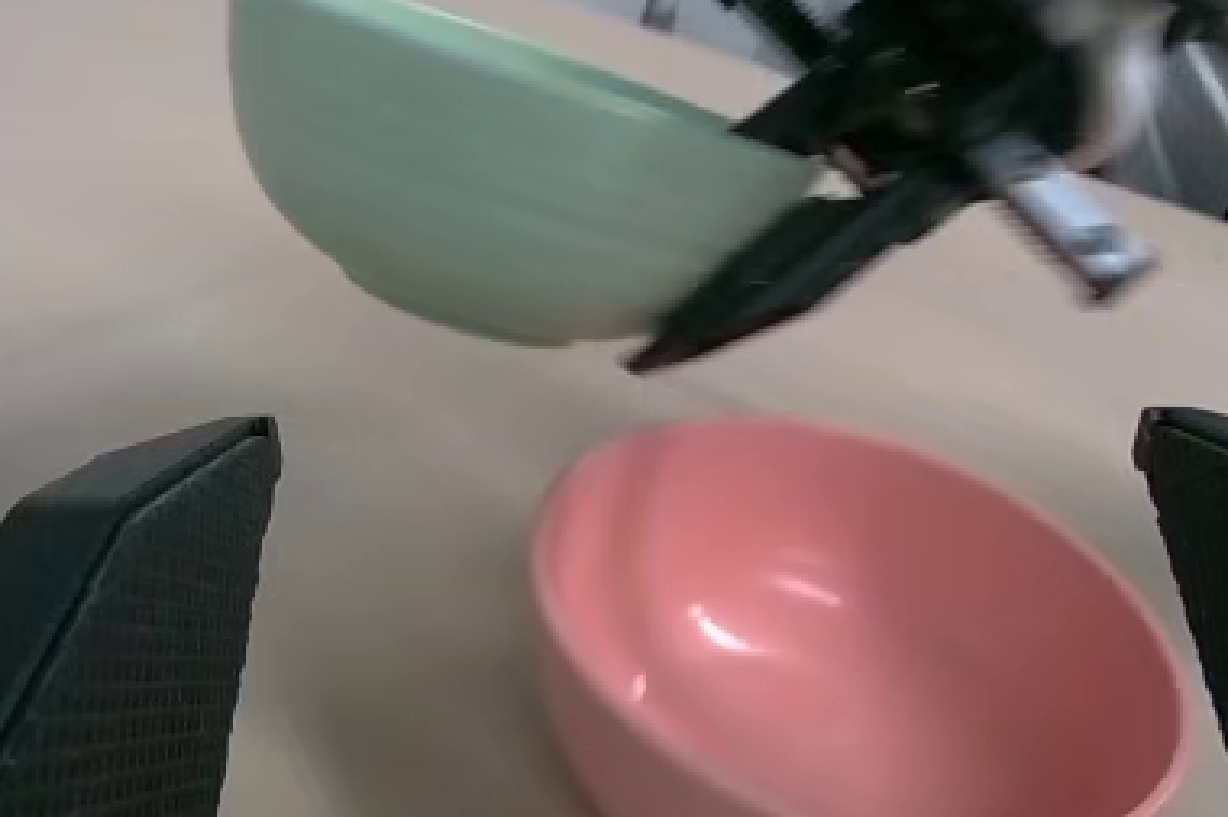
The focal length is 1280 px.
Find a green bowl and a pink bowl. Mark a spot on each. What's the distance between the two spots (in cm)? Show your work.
Green bowl: at (512, 192), depth ≈ 22.9 cm
Pink bowl: at (870, 708), depth ≈ 29.1 cm
Gap across the image ≈ 13.6 cm
Depth gap = 29.1 − 22.9 = 6.2 cm
Total distance = √(gap across the image² + depth gap²) = √(13.6² + 6.2²) = 14.9 cm
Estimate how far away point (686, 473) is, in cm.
31.0
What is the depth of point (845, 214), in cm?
26.0
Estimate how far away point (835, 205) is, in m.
0.263
